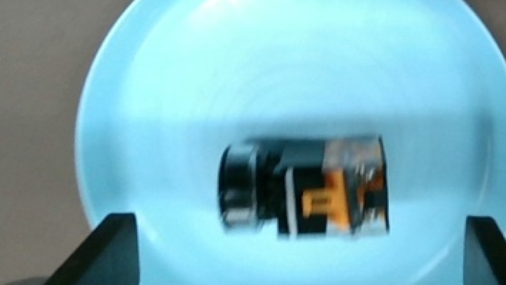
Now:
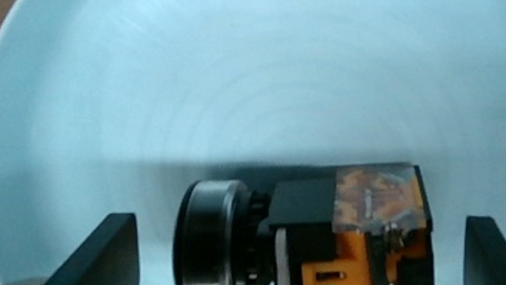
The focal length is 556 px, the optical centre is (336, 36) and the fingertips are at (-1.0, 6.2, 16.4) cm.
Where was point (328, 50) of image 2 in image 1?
[318, 56]
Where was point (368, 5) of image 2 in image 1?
[345, 26]
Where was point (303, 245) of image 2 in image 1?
[303, 182]
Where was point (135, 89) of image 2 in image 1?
[186, 83]
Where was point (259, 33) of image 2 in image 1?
[273, 45]
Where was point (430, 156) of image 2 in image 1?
[388, 126]
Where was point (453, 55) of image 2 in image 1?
[402, 59]
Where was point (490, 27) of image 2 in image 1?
[427, 41]
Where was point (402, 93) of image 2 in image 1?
[368, 84]
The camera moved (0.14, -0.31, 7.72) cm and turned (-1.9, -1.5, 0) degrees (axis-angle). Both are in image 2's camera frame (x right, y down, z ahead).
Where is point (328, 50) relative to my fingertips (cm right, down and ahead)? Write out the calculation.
Same point in image 1: (318, 56)
Lens distortion: small
Corrected for the turn = (318, 56) rotated by (1.9, 1.5, 0) degrees = (333, 38)
Disparity in y = 38 - 50 = -12 px
Pixels from centre = 38 - 36 = 2 px
Depth = (focal length * move down - pixels from centre * move ahead) / disparity = (556 * (-0.31) - 2 * 7.72) / (-12) = (-172.36 - 15.44) / (-12) = -187.8 / (-12) = 15.7 cm
Right of the camera = (x - centre x) * depth / focal length = (328 - 336) * 15.7 / 556 = -0.2 cm
Down from the camera = (y - centre y) * depth / focal length = (50 - 36) * 15.7 / 556 = 0.4 cm
From the fingertips = (right, down, depth) - fingertips = (-0.2, 0.4, 15.7) - (-1.0, 6.2, 16.4) = (0.8, -5.8, -0.7) cm
Would the fingertips close on that exact spot? no
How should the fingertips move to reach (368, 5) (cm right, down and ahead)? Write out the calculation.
Same point in image 1: (345, 26)
Lens distortion: small
Corrected for the turn = (345, 26) rotated by (1.9, 1.5, 0) degrees = (360, 8)
Disparity in x = 360 - 368 = -8 px, too small to triangulate
Depth ~ 15.2 cm
Right of the camera = (x - centre x) * depth / focal length = (368 - 336) * 15.2 / 556 = 0.9 cm
Down from the camera = (y - centre y) * depth / focal length = (5 - 36) * 15.2 / 556 = -0.8 cm
From the fingertips = (right, down, depth) - fingertips = (0.9, -0.8, 15.2) - (-1.0, 6.2, 16.4) = (1.9, -7.0, -1.2) cm
Would the fingertips close on that exact spot? no
